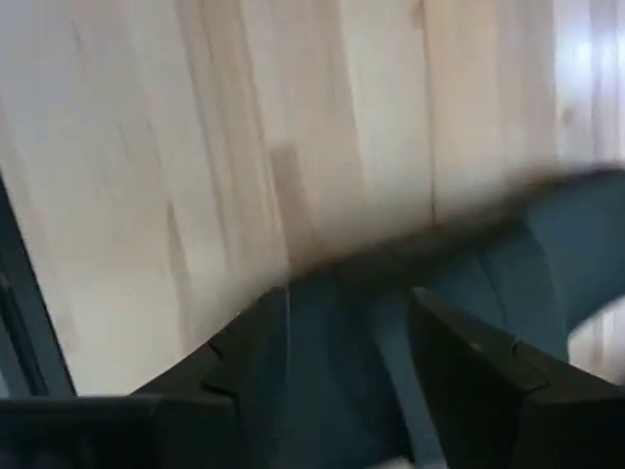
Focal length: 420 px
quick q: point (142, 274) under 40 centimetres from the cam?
Yes
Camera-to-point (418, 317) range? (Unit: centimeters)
9.6 centimetres
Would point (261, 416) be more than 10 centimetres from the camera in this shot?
No
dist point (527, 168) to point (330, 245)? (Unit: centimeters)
13.1 centimetres
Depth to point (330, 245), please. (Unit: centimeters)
20.0 centimetres
